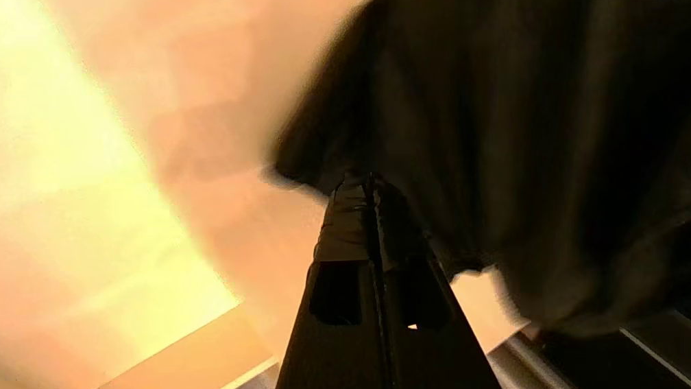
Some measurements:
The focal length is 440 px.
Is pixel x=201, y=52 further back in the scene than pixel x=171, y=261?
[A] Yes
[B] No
B
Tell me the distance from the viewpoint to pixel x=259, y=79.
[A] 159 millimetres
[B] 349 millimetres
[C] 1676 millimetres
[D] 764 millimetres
A
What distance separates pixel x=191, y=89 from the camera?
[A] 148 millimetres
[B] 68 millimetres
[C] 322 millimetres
A
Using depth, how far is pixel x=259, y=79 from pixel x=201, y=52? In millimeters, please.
23 millimetres
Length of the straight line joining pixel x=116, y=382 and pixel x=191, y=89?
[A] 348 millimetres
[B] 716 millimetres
A
